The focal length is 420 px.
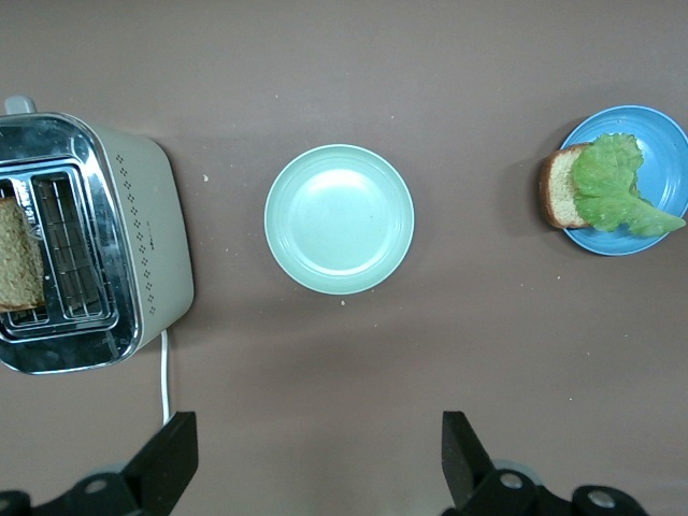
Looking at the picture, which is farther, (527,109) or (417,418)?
(417,418)

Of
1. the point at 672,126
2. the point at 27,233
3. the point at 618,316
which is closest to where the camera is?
the point at 27,233

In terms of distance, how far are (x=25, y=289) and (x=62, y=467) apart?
1.266ft

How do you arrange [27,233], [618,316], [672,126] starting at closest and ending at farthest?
[27,233], [672,126], [618,316]

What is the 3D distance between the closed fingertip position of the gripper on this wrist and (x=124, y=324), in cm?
32.2

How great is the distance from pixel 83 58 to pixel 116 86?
0.052 metres

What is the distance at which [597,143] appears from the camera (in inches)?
20.78

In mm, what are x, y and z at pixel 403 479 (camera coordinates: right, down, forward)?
(88, 339, 646)

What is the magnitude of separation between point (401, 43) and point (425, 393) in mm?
492

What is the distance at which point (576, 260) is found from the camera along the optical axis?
1.954ft

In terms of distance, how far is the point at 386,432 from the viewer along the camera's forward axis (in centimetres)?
63.1

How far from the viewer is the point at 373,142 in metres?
0.561

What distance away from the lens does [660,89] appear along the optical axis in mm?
560

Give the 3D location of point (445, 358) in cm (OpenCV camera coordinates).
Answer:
(14.5, 14.2, 61.4)

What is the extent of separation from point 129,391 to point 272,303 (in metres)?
0.252

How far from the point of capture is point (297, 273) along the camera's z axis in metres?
0.569

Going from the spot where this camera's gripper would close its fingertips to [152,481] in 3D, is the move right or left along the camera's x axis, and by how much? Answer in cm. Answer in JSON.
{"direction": "left", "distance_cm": 4.5}

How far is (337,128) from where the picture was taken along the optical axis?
1.825 ft

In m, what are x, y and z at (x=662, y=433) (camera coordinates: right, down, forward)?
(0.491, 0.267, 0.644)

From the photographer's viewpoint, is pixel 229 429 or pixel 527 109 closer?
pixel 527 109

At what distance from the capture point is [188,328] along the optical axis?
596mm

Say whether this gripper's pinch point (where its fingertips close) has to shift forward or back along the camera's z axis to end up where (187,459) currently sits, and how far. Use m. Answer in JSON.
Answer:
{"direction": "back", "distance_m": 0.022}

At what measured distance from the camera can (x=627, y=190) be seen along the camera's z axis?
53.2cm

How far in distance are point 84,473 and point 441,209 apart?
2.177 feet

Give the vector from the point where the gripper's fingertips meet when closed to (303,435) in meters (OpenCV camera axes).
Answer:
(-0.056, 0.200, 0.465)
